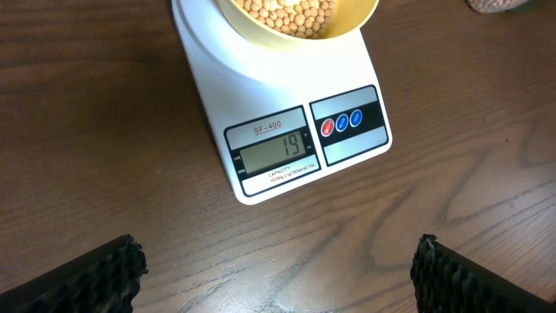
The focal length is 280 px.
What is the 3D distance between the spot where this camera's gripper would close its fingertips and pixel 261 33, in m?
0.132

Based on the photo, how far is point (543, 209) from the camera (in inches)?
12.87

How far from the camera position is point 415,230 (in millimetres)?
274

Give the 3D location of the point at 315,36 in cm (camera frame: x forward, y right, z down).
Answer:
(21.0, 2.6, -8.9)

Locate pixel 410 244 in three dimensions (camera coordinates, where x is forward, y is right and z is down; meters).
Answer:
(0.271, 0.125, 0.085)

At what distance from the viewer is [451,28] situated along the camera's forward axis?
0.314 m

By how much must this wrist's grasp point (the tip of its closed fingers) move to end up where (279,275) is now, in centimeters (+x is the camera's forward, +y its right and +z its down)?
(13.6, 0.0, 6.4)

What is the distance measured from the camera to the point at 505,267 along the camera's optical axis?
302mm

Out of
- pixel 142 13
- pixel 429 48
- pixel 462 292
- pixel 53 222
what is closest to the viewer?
pixel 462 292

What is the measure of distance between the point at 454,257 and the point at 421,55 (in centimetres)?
27.9

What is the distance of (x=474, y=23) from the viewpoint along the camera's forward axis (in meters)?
0.325

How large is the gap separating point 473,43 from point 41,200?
43.6 cm

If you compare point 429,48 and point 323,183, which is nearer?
point 323,183

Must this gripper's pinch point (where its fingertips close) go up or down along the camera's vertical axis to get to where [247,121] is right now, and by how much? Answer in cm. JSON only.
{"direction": "up", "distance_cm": 6.1}

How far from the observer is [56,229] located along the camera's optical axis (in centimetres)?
19.1

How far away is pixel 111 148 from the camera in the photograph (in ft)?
0.674

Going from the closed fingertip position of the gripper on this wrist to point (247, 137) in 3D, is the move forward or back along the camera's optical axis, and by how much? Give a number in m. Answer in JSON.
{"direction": "forward", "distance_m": 0.119}

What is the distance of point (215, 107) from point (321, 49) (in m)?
0.096

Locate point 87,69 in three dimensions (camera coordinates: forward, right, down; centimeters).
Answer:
(20.6, -14.2, -6.5)

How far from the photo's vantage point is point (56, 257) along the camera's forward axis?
0.189 m

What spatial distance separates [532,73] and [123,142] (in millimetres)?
459

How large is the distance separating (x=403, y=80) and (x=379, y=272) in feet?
0.623

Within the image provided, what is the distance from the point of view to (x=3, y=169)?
185mm

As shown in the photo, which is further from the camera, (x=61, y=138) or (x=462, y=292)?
(x=61, y=138)

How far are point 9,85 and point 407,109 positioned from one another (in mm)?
328

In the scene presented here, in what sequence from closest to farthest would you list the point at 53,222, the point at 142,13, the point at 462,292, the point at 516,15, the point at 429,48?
the point at 462,292 < the point at 53,222 < the point at 142,13 < the point at 429,48 < the point at 516,15

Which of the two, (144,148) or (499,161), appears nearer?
(144,148)
